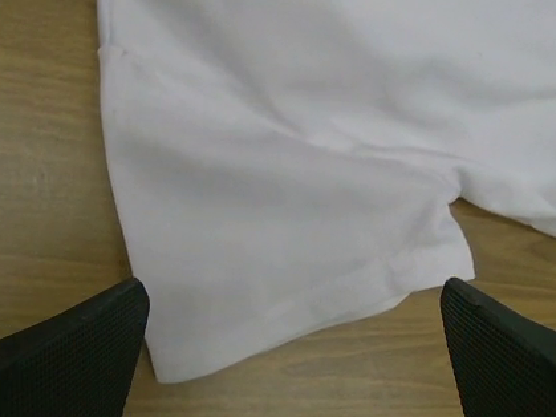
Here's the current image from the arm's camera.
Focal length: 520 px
In gripper-forward terms, how far away is the cloth @ (328, 71) from the tips?
[a] 8 centimetres
[b] 14 centimetres
b
Operator check: the cloth @ (328, 71) left or right of TCP?
[a] left
[b] right
b
